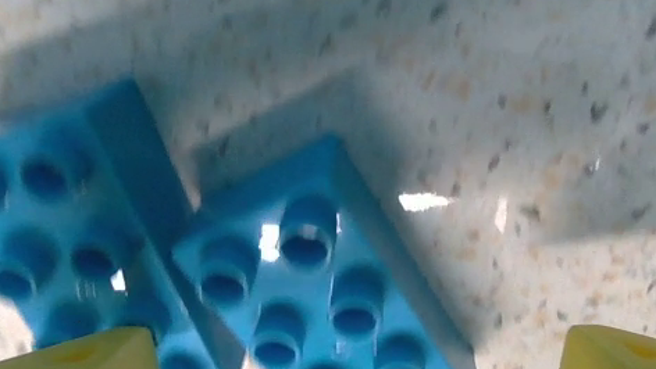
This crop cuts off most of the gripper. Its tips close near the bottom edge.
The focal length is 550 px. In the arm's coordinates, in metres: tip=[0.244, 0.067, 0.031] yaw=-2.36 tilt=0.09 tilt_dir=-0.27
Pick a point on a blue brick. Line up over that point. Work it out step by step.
Blue brick: pixel (293, 250)
Where the gripper would land: (357, 350)
Gap right in the picture ≈ -0.009 m
Gap up in the picture ≈ 0.019 m
Picture right, in the arm's axes = (cos(yaw), sin(yaw)) = (cos(-2.36), sin(-2.36)) = (-0.710, -0.704)
Picture up, in the arm's axes = (-sin(yaw), cos(yaw)) = (0.704, -0.710)
Move = gap right × picture right + gap up × picture up = -0.009 × (-0.710, -0.704) + 0.019 × (0.704, -0.710) = (0.020, -0.007) m
Goal = tip + move = (0.244, 0.067) + (0.020, -0.007) = (0.264, 0.060) m
Length of the move = √(0.020² + (-0.007)²) = 0.021 m
Lined up to begin with (within 0.02 m)? 0.021 ≥ 0.02, so no
